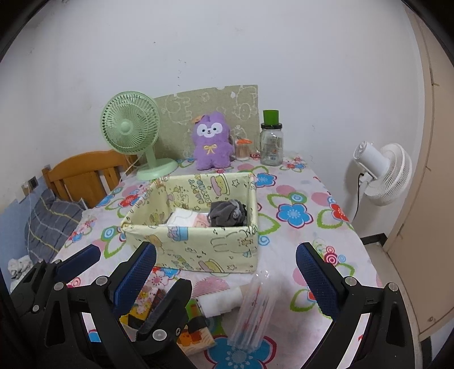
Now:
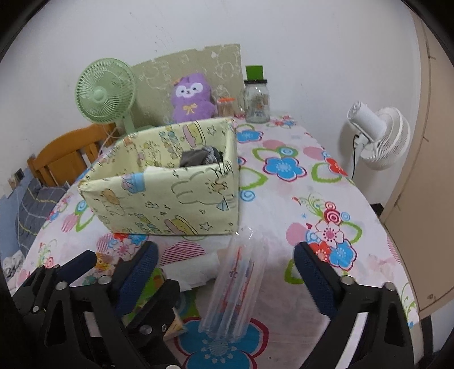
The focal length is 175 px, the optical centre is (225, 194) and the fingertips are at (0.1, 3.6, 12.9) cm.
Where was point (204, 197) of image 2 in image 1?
[234, 248]
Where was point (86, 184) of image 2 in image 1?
[131, 227]
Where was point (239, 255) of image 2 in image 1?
[259, 291]
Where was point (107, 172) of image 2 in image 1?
[143, 213]
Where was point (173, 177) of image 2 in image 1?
[213, 234]
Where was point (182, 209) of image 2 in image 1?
[215, 255]
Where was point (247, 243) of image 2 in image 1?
[265, 282]
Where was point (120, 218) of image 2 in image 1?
[158, 256]
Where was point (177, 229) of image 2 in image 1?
[207, 268]
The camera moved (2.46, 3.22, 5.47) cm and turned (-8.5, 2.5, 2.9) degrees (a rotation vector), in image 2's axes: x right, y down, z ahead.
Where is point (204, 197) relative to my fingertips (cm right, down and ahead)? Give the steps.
Same point in image 1: (234, 248)
Lens distortion: small
Without the rotation = (234, 248) rotated by (8.5, -2.5, -2.9) degrees = (228, 220)
Disparity in x = 228 - 204 = 24 px
Pixels from centre = 228 - 225 = 3 px
Depth = (focal length * move right - pixels from centre * move ahead) / disparity = (175 * 2.46 - 3 * 5.47) / 24 = (430.5 - 16.41) / 24 = 414.09 / 24 = 17.3 cm
Right of the camera = (x - centre x) * depth / focal length = (204 - 225) * 17.3 / 175 = -2.1 cm
Down from the camera = (y - centre y) * depth / focal length = (197 - 194) * 17.3 / 175 = 0.3 cm
From the fingertips = (right, down, depth) - fingertips = (-2.1, 0.3, 17.3) - (0.1, 3.6, 12.9) = (-2.2, -3.3, 4.4) cm
Between the fingers? no
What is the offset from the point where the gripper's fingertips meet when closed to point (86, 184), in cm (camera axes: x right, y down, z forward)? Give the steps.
Same point in image 1: (131, 227)
Lens distortion: too large to triangulate
Depth by eye: about 15.6 cm
Right of the camera: about -16.2 cm
Down from the camera: about -1.2 cm
From the fingertips = (right, down, depth) - fingertips = (-16.2, -1.2, 15.6) - (0.1, 3.6, 12.9) = (-16.3, -4.8, 2.7) cm
Between the fingers? no
